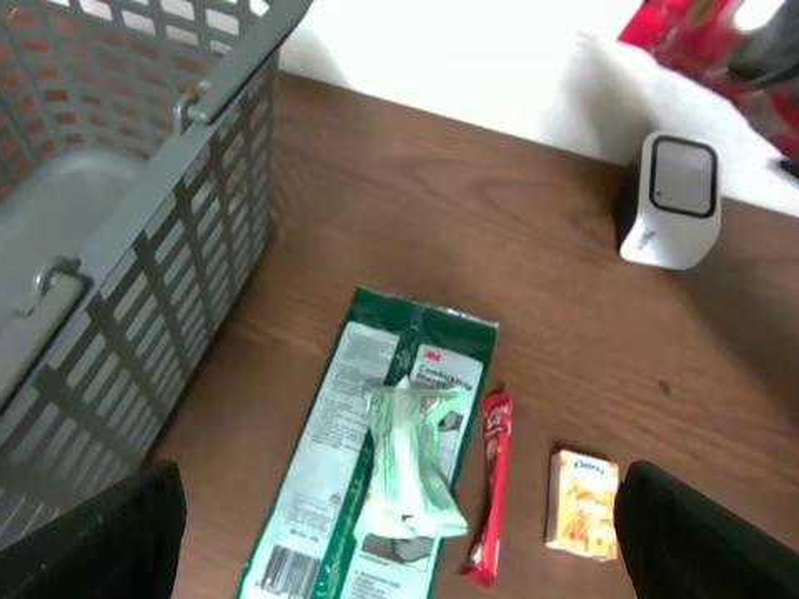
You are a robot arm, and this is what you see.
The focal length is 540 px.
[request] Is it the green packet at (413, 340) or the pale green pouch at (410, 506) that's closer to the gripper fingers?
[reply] pale green pouch
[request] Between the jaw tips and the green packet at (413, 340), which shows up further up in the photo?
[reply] the green packet at (413, 340)
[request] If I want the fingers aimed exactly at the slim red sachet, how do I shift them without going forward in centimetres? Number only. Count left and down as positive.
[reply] (-6.3, 28.3)
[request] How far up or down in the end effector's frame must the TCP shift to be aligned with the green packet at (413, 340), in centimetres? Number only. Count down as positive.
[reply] 17.9
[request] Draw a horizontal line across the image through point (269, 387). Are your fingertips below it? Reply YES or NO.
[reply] YES
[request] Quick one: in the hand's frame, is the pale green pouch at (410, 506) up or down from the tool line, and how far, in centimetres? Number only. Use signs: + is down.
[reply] 23.3
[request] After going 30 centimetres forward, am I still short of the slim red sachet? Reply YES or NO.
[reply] NO
